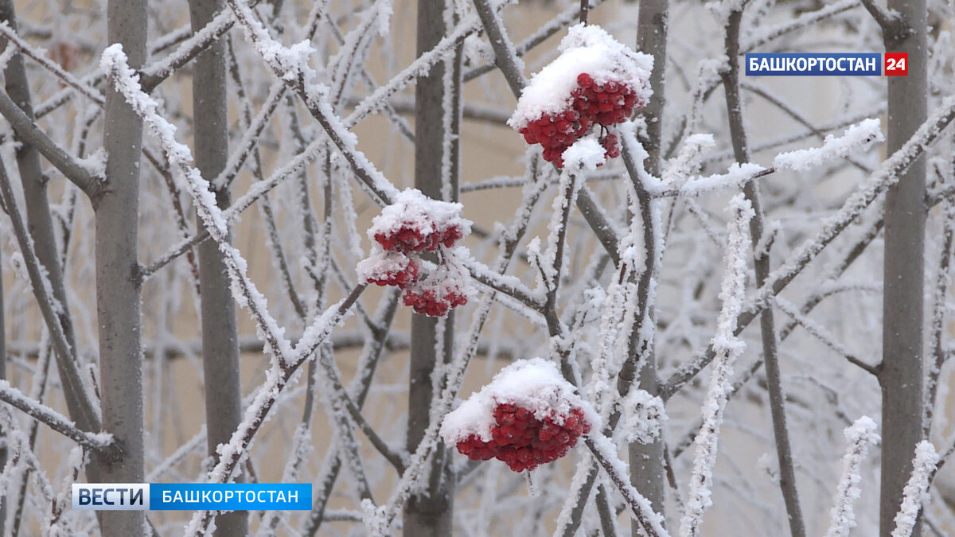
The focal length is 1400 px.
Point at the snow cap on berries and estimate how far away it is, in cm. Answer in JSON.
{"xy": [520, 393], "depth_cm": 100.6}
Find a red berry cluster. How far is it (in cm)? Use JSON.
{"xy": [526, 437], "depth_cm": 101.0}
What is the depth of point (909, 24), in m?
1.499
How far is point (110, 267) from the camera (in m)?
1.274
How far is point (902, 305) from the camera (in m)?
1.492
